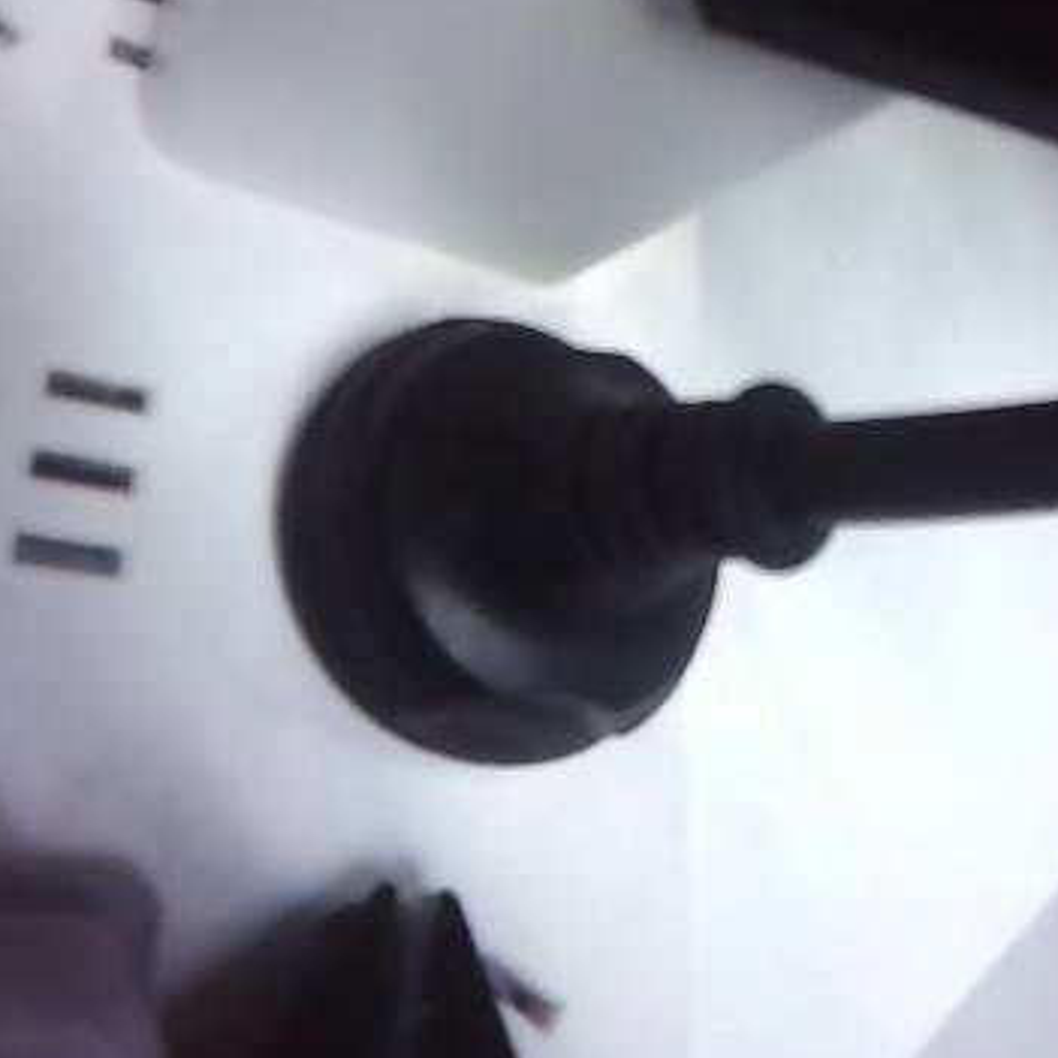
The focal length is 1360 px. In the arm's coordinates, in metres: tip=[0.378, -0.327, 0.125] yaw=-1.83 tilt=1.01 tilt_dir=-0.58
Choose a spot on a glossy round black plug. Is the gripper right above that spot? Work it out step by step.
Glossy round black plug: pixel (474, 541)
Where the gripper would land: (367, 923)
Offset right in the image ~ 0.000 m
Offset up in the image ~ 0.025 m
Image right, in the arm's axes = (cos(yaw), sin(yaw)) = (cos(-1.83), sin(-1.83)) = (-0.256, -0.967)
Image up, in the arm's axes = (-sin(yaw), cos(yaw)) = (0.967, -0.256)
Move = offset right * image right + offset up * image up = 0.000 * (-0.256, -0.967) + 0.025 * (0.967, -0.256) = (0.024, -0.006) m
Target = tip + move = (0.378, -0.327) + (0.024, -0.006) = (0.402, -0.333) m
Distance to move = sqrt(0.024**2 + (-0.006)**2) = 0.025 m
Lined up (within 0.02 m)? 0.025 >= 0.02, so no
